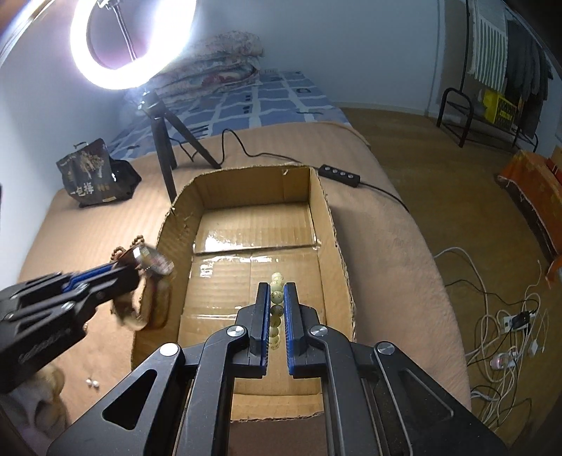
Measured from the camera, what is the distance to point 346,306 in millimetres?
151

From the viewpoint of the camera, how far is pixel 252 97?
743mm

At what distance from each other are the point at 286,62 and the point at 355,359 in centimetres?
160.4

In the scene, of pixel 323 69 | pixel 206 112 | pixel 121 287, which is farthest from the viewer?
pixel 323 69

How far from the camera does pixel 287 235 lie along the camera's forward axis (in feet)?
0.860

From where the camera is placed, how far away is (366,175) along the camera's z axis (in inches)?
13.42

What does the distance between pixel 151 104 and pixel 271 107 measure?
0.459 m

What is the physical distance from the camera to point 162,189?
14.78 inches

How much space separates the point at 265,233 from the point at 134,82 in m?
0.311

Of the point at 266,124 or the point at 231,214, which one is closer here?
the point at 231,214

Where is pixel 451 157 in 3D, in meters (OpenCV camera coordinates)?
(1.066, -0.459, 0.931)

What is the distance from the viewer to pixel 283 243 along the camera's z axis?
256mm

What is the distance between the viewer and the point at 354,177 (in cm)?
31.6

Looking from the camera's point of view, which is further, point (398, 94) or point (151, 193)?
point (398, 94)

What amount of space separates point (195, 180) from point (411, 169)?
1004 millimetres

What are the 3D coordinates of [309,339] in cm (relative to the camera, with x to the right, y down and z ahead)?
(1.2, 4.0, 7.4)

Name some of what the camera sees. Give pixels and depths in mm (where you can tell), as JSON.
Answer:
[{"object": "box floor", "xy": [218, 281], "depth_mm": 235}, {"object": "pale bead bracelet", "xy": [276, 298]}, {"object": "watch", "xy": [155, 261]}]

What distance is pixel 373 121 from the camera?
1.229 metres
